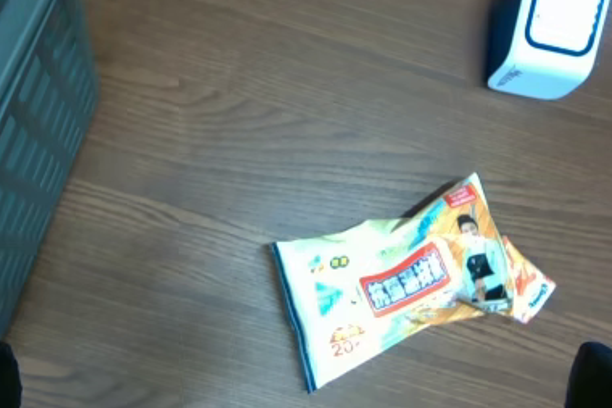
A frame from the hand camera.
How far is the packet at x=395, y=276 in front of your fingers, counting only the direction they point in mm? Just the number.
317
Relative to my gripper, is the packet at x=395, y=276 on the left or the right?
right
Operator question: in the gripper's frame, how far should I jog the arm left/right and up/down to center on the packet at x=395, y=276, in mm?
100 to the right; 207 down
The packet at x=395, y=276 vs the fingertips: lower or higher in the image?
higher
